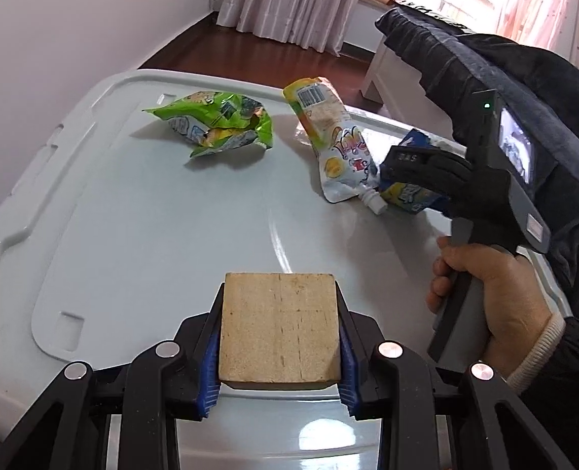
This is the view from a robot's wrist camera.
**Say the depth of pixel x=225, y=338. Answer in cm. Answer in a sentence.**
It's roughly 8.7 cm from the lens.

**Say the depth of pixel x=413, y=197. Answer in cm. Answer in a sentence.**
It's roughly 30.0 cm from the lens.

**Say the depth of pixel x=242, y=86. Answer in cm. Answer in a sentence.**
It's roughly 38.5 cm from the lens.

